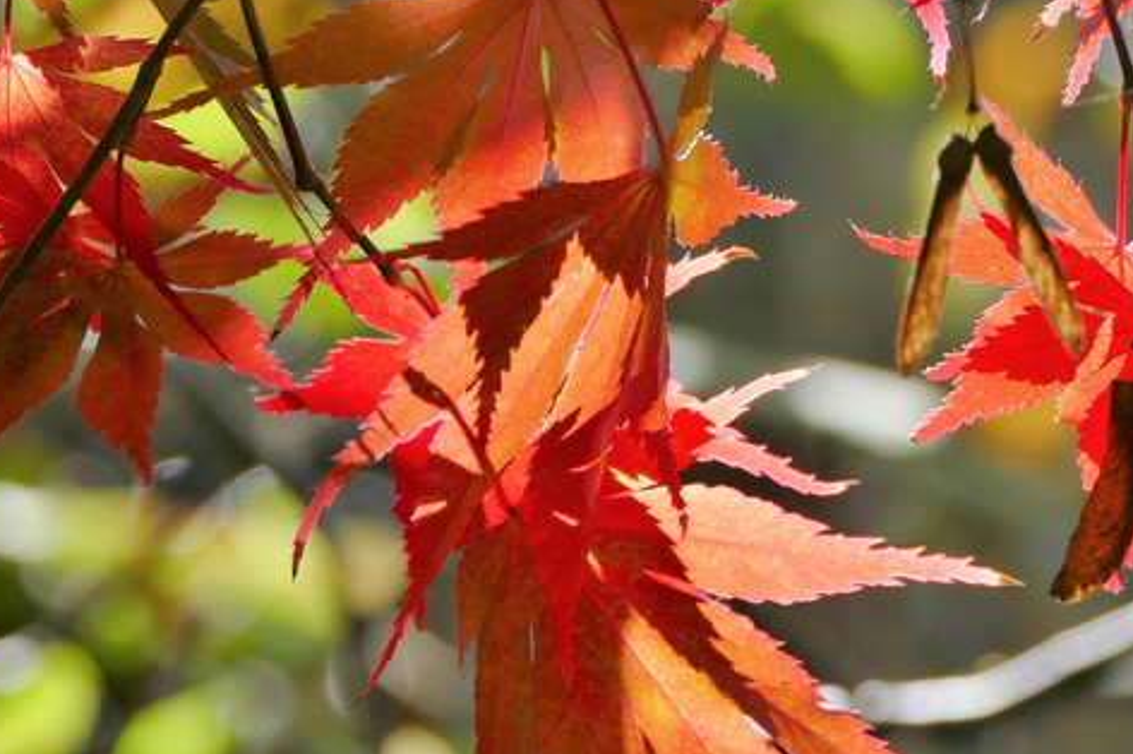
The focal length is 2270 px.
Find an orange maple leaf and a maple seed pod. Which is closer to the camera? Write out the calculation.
Orange maple leaf: pixel (498, 58), depth ≈ 19.8 cm
Maple seed pod: pixel (932, 258), depth ≈ 16.0 cm
Depths: 16.0 < 19.8
Closer: maple seed pod
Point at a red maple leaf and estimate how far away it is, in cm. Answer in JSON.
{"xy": [615, 558], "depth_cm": 19.7}
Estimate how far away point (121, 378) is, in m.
0.208
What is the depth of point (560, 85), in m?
0.202
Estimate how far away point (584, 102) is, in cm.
20.2
